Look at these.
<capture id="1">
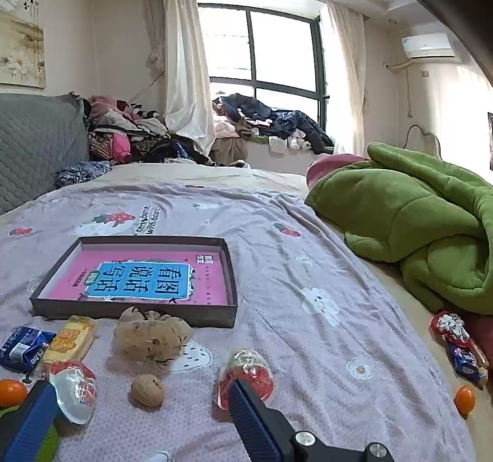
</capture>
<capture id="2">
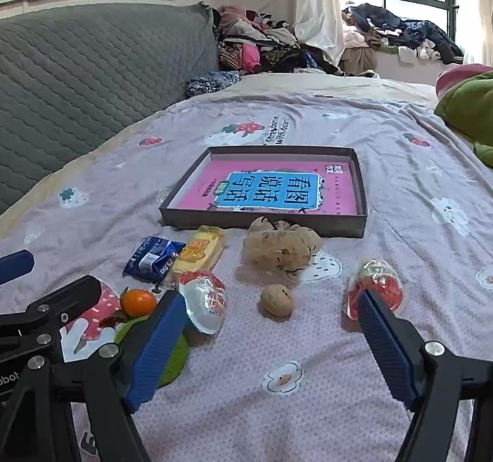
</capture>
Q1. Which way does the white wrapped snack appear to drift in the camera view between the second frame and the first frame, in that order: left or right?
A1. left

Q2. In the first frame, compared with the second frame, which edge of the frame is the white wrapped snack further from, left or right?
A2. right

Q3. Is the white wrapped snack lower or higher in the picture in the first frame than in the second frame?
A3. lower

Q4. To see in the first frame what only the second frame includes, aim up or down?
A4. down

